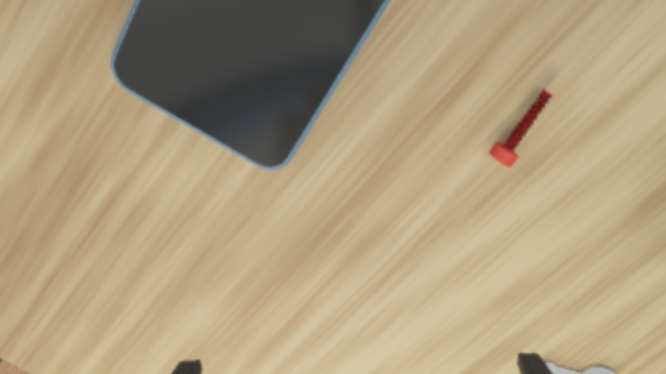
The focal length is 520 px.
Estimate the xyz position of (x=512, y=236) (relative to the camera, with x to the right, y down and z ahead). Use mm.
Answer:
(82, 23, 231)

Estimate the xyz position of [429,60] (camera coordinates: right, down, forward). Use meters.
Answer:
(0.038, -0.049, 0.204)

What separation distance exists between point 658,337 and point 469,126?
0.153 m

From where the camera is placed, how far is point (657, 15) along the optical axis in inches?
7.57

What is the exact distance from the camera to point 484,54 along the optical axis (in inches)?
7.95

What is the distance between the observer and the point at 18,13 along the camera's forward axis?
0.208m

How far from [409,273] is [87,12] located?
0.551 ft

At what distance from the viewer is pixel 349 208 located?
0.230 meters

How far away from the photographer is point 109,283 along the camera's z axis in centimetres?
25.2

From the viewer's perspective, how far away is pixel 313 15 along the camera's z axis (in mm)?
193

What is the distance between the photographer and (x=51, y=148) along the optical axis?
0.228m

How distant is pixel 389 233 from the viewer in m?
0.234

